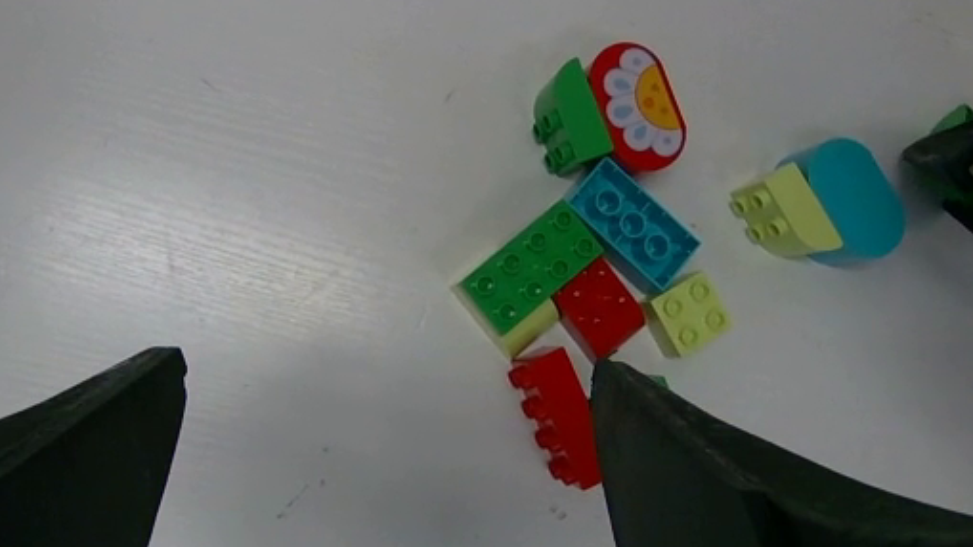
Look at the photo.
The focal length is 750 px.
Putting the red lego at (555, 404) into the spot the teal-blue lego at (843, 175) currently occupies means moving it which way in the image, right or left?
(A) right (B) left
A
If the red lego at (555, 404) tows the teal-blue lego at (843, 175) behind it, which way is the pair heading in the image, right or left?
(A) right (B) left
B
